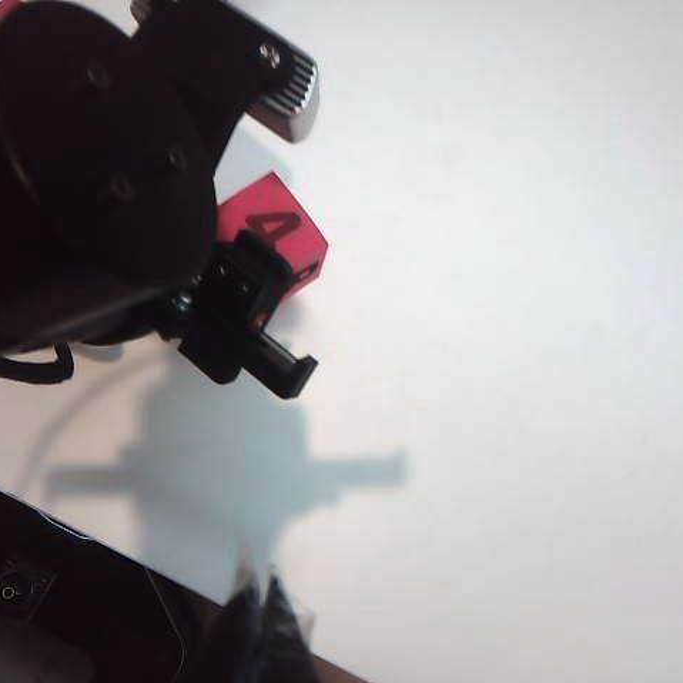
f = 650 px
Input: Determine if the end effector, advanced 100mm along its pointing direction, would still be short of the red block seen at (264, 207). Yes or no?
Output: Yes
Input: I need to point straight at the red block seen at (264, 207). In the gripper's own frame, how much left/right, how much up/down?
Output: 25mm left and 32mm down
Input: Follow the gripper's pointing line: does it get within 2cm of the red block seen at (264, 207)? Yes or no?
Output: No
